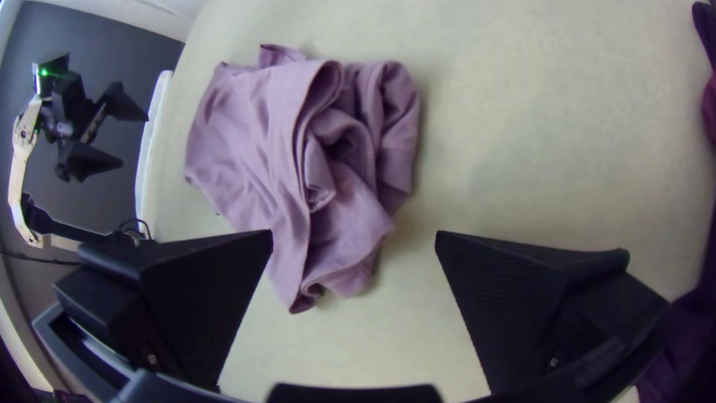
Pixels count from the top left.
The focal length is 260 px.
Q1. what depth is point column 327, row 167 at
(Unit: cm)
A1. About 11.7 centimeters

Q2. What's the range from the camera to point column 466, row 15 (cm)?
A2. About 12.3 centimeters

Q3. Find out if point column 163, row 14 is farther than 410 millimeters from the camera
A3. Yes

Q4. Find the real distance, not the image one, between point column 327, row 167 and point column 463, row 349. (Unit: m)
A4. About 0.128 meters

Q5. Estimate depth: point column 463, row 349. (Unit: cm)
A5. About 12.6 centimeters

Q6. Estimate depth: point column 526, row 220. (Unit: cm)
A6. About 11.1 centimeters

